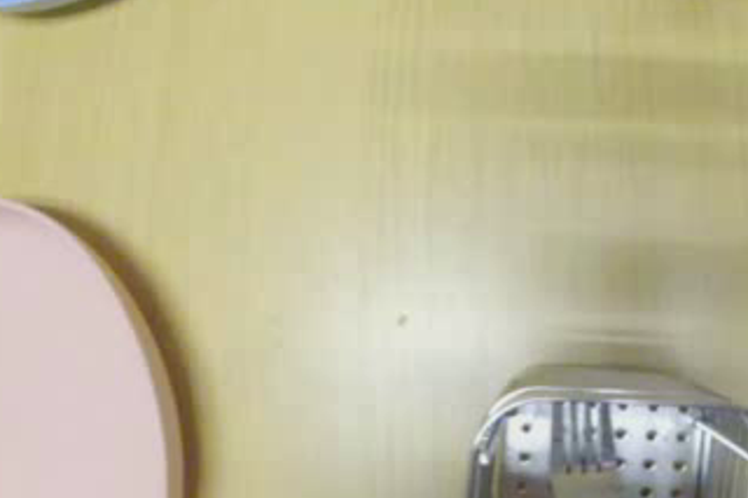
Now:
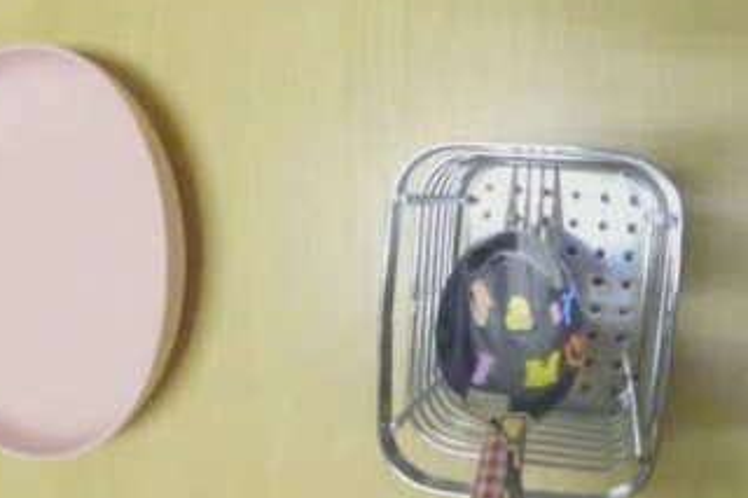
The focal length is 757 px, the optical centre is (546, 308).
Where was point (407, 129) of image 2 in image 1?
[428, 324]
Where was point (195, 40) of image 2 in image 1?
[181, 205]
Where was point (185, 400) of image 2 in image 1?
out of view
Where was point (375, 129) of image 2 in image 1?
[392, 322]
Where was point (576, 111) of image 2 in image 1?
[614, 305]
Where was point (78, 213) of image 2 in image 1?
[54, 394]
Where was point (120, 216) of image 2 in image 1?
[102, 402]
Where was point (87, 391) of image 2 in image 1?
out of view
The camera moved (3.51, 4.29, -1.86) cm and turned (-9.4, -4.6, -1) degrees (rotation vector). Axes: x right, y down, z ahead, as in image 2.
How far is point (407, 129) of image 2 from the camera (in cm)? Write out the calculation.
In image 1: (428, 324)
Lens distortion: too large to triangulate
Depth by eye ≈ 29.0 cm
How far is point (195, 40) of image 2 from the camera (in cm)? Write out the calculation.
In image 1: (181, 205)
Lens distortion: too large to triangulate
Depth by eye ≈ 29.1 cm
